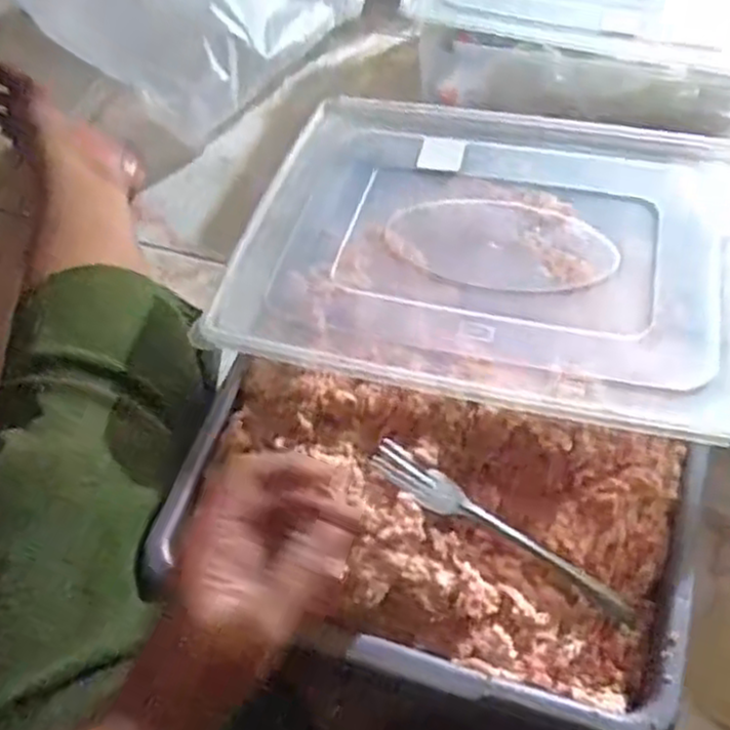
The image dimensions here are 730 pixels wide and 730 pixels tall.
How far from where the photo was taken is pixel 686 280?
1.687 ft

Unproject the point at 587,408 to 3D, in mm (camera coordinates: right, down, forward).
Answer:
(133, 26, 457)

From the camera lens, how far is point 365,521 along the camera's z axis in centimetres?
42.4

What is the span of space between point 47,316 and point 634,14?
63.4 cm

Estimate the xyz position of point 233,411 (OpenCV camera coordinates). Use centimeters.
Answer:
(-8.6, 3.0, 50.2)

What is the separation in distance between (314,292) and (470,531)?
0.195 meters

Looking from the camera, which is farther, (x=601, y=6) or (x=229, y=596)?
(x=601, y=6)

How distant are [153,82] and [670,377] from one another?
629 millimetres

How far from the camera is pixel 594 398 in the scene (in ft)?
1.508

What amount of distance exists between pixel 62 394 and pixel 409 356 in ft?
0.783

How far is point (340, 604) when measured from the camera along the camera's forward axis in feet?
1.359

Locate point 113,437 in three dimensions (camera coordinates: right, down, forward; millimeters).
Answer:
(-168, 48, 512)

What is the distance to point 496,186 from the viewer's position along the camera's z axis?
59.2cm

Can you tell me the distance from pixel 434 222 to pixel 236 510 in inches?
11.77

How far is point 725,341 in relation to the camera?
479 mm

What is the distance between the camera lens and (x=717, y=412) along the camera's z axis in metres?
0.447

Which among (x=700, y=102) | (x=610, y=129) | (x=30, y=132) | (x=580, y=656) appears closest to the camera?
(x=580, y=656)

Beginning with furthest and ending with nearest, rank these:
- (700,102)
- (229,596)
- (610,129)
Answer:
(700,102) > (610,129) > (229,596)

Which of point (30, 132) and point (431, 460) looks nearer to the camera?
point (431, 460)

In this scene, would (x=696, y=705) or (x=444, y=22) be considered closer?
(x=696, y=705)

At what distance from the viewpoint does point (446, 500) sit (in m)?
0.443

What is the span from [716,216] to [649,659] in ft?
1.011

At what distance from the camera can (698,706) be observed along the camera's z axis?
1.712 feet
